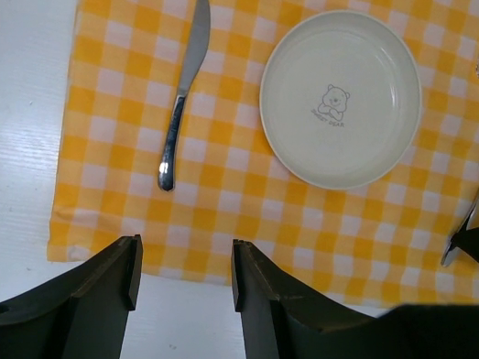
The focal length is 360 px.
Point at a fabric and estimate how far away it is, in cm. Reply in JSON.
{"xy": [366, 244], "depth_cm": 44.7}
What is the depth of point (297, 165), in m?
0.421
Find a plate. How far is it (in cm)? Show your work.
Position in the image: (340, 89)
Edges: (340, 11), (340, 189)
Span in pixels = 189 - 11 = 178 px
True span ≈ 19.9 cm
Distance = focal length · true span / span in pixels = 360 · 19.9 / 178 = 40.2 cm
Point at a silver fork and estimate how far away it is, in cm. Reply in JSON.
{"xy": [451, 251], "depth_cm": 46.8}
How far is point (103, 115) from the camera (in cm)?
38.0
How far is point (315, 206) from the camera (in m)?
0.433
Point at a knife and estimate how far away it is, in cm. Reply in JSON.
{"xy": [197, 47], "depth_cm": 39.2}
